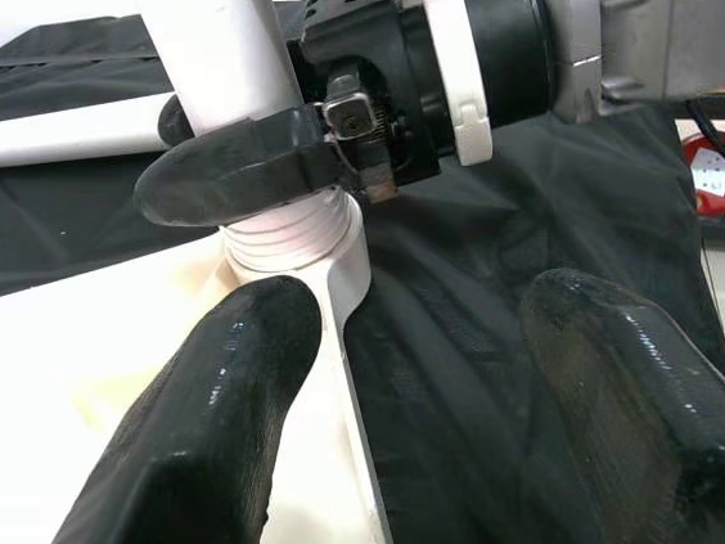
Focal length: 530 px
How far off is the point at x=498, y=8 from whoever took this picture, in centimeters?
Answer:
13.4 cm.
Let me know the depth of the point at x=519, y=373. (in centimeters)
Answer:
17.9 cm.
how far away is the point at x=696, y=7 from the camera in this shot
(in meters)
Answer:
0.120 m.
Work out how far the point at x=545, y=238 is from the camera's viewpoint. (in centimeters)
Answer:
22.0 cm.
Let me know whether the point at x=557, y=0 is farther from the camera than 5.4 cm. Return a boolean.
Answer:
True
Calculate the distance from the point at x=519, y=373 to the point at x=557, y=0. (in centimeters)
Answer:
11.5 cm.
